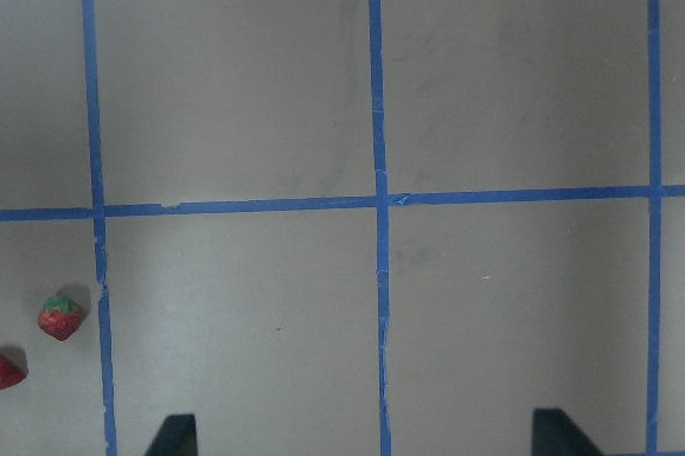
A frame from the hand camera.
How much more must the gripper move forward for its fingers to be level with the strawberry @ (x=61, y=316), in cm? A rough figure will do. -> 28 cm
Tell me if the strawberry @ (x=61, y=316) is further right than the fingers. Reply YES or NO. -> NO
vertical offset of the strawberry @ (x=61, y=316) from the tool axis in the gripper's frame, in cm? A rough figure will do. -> down: 5 cm
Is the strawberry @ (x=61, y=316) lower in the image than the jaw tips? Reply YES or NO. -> NO
